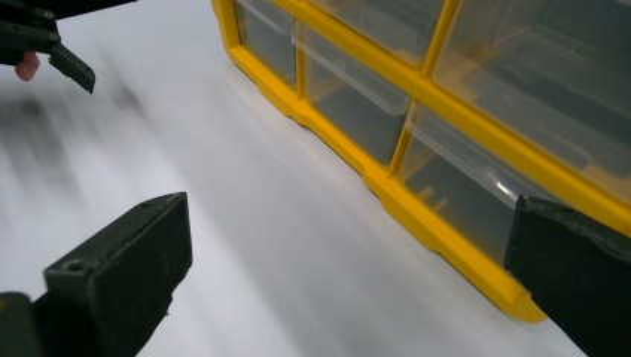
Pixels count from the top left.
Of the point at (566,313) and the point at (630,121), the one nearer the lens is the point at (566,313).
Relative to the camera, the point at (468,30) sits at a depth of 0.153 m.
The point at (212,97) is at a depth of 0.354 m.
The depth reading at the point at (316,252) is 0.248 m.
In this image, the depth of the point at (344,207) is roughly 0.272 m.
